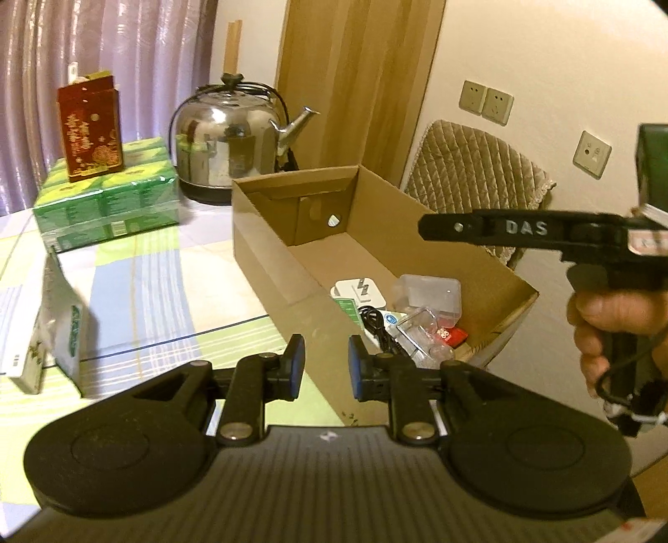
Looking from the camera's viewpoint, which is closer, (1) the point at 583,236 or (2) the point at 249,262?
(1) the point at 583,236

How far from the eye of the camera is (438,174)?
2.742ft

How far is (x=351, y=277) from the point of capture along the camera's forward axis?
466 millimetres

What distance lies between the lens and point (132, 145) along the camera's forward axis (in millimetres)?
531

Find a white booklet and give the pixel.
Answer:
[13,326]

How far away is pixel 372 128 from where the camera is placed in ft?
2.806

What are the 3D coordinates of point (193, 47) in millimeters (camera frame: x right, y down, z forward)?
(-603, -971, 1033)

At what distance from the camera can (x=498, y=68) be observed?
0.626 meters

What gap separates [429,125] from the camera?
82.7 centimetres

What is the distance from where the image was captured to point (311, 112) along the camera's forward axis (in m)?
0.539

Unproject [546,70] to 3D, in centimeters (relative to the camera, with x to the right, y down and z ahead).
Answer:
(53.9, -48.5, 51.4)

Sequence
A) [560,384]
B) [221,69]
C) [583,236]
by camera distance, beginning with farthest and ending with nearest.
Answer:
[221,69] > [560,384] > [583,236]

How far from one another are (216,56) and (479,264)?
1.226m

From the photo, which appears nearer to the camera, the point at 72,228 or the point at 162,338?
the point at 162,338

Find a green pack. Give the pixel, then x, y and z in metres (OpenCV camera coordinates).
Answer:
[109, 201], at (-0.345, -0.103, 0.393)

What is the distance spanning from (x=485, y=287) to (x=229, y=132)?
19.51 inches

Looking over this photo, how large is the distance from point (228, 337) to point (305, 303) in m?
0.131

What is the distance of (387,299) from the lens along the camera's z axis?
44.0cm

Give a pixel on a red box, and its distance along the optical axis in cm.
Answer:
(90, 125), 34.6 cm

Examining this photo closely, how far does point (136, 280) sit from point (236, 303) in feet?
0.511

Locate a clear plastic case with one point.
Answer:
(434, 293)

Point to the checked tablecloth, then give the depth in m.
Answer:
[138, 293], 0.366 m

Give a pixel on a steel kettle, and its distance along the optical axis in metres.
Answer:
(230, 138), 0.525 metres
